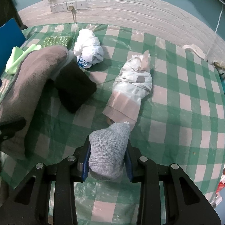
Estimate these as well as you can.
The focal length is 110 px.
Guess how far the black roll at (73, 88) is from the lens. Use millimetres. 138 millimetres
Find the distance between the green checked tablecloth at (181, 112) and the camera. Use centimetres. 17.0 centimetres
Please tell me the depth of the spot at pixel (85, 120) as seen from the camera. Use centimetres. 15.7 centimetres
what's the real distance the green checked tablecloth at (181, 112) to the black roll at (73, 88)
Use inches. 7.4 inches
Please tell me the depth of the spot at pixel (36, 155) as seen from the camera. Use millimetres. 127 millimetres
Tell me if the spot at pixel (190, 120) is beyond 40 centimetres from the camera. nope
